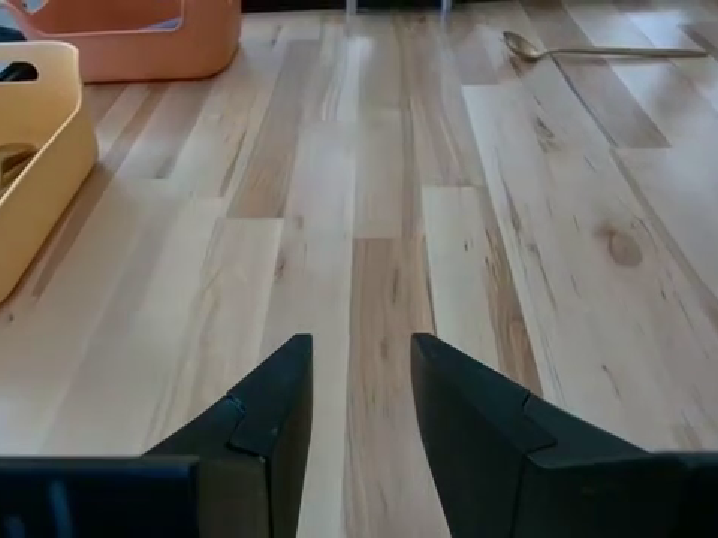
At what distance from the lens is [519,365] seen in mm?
233

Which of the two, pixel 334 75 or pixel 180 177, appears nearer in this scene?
pixel 180 177

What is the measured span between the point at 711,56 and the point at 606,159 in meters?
0.209

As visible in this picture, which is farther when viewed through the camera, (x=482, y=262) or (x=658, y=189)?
(x=658, y=189)

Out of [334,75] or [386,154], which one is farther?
[334,75]

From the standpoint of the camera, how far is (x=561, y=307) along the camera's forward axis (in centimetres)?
25.7

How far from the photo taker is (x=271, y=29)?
21.06 inches

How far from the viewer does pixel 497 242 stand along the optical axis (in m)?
0.291

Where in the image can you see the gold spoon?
[590, 48]

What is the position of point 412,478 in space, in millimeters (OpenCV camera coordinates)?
(21, 85, 196)

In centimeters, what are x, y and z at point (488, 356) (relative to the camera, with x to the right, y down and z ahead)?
(6.1, 4.2, 23.7)

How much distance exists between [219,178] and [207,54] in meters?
0.168

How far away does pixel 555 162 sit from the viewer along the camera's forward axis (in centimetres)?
34.6

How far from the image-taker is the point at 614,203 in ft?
1.029

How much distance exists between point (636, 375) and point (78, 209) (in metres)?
0.345

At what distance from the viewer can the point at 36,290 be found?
0.884 feet

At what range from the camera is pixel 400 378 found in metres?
0.228

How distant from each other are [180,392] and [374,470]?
0.097 m
